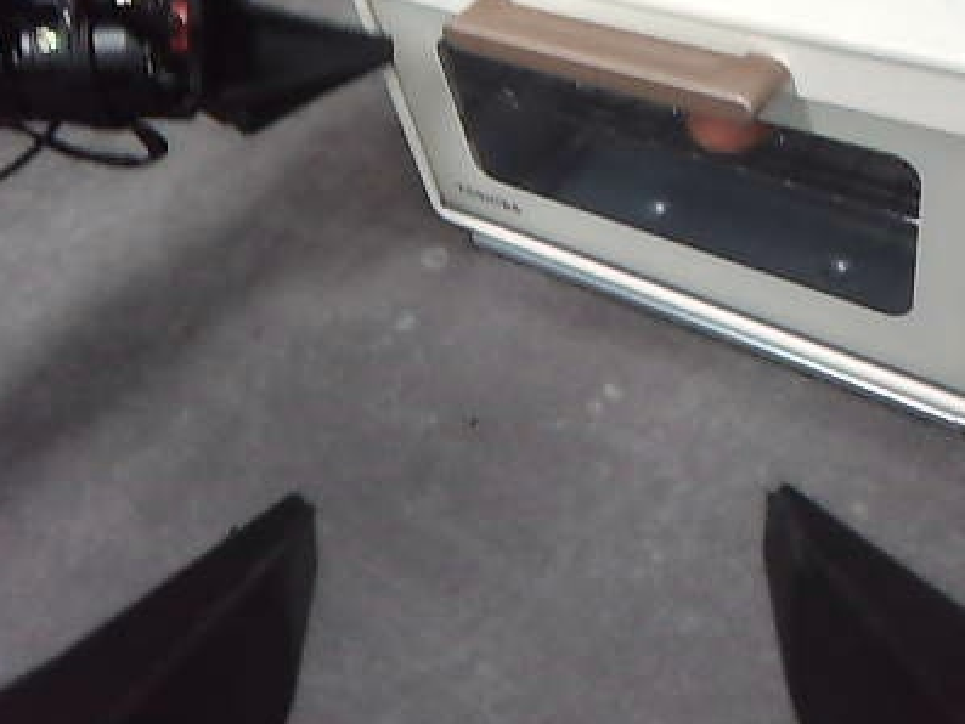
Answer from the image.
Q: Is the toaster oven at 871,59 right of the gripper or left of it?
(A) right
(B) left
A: (A)
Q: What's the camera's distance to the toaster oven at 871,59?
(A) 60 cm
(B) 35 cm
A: (B)
